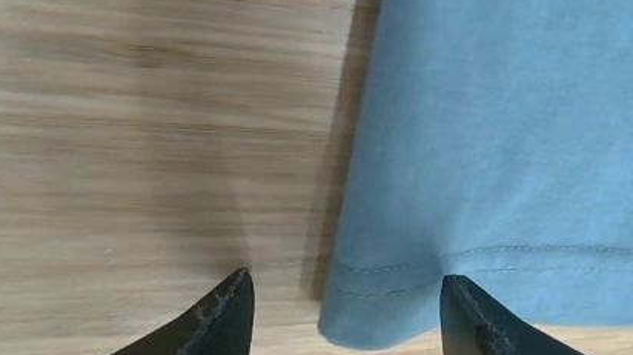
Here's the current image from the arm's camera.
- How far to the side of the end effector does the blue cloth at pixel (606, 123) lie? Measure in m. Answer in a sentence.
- The left-right offset of the blue cloth at pixel (606, 123) with respect to the end effector is 0.066 metres to the right.
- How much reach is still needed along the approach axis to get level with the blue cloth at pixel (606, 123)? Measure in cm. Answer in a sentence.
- The gripper's remaining advance to be level with the blue cloth at pixel (606, 123) is 3.5 centimetres.
